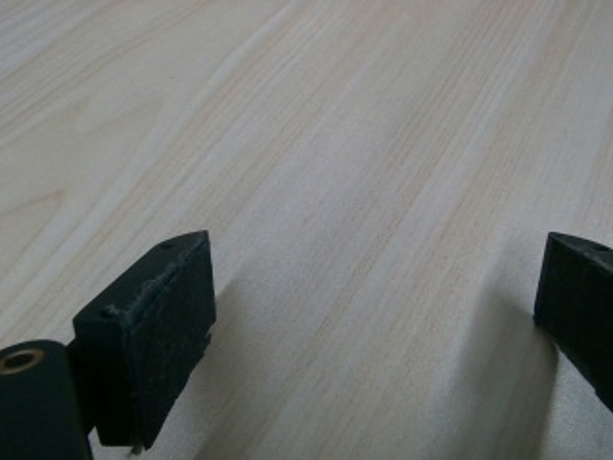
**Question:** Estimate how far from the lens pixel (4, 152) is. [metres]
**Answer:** Pixel (4, 152) has a depth from the camera of 0.133 m.

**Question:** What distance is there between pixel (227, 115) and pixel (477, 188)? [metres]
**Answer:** A straight line from pixel (227, 115) to pixel (477, 188) would be 0.081 m long.

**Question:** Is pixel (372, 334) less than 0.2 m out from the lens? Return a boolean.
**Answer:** True

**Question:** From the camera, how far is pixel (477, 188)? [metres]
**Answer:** From the look of it, pixel (477, 188) is 0.117 m from the camera.

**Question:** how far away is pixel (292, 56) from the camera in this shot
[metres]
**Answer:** The estimated depth of pixel (292, 56) from the camera is 0.147 m.

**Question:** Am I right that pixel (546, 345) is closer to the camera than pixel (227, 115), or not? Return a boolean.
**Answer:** True

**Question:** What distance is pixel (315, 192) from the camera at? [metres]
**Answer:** From where the picture was taken, pixel (315, 192) is about 0.120 m away.

